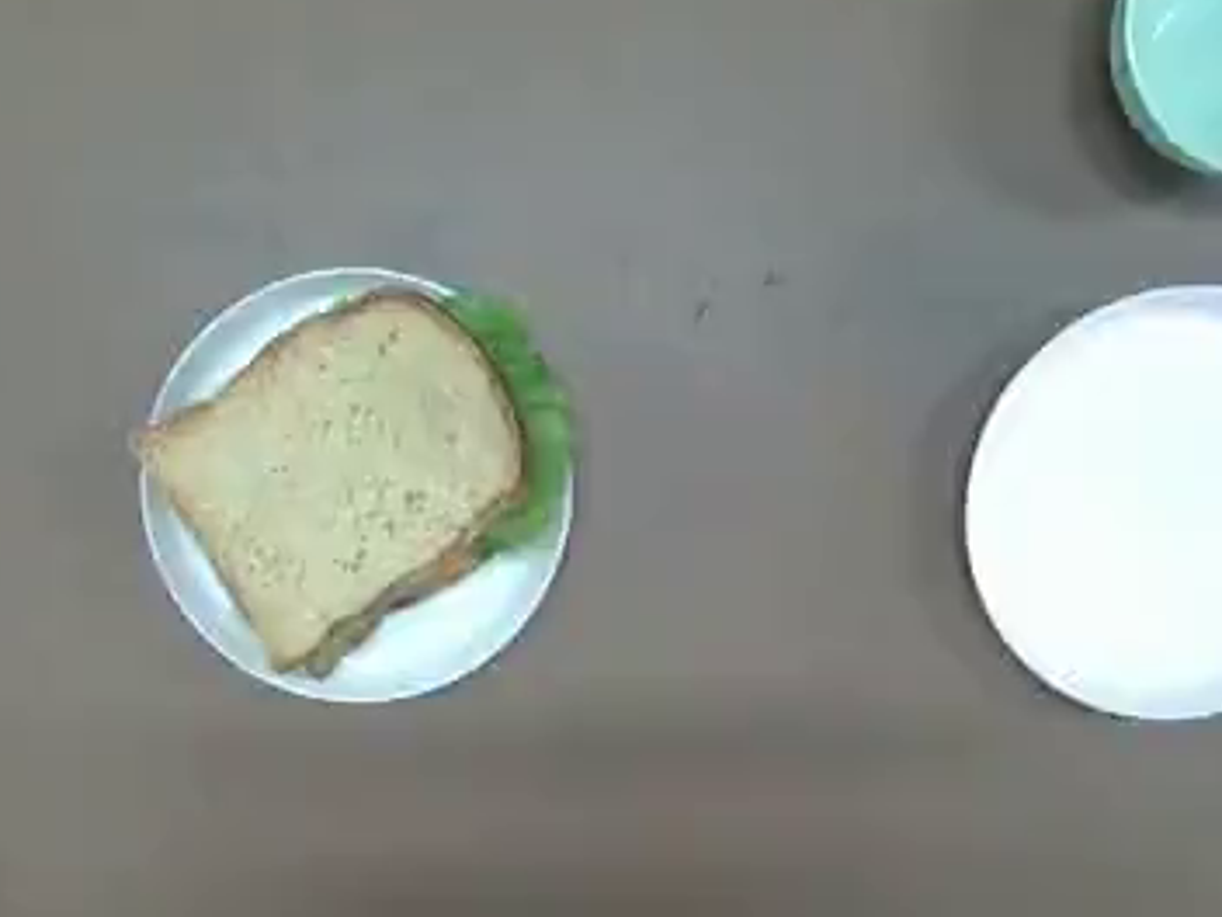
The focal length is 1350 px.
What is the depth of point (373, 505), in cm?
52.7
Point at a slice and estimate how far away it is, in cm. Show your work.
Position in the image: (345, 477)
Edges: (215, 565), (492, 368)
Size in the image = sqrt((492 - 215)^2 + (565 - 368)^2) = 340 px
Actual size: about 13.7 cm
Distance from the camera = focal length * actual size / size in the image = 1350 * 13.7 / 340 = 54.4 cm
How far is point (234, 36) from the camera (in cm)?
56.5
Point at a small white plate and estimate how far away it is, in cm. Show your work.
Position in the image: (1185, 467)
Edges: (1182, 290), (1182, 717)
Size in the image = 717 - 290 = 427 px
Actual size: about 18.3 cm
Distance from the camera = focal length * actual size / size in the image = 1350 * 18.3 / 427 = 57.9 cm
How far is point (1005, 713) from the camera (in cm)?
60.1
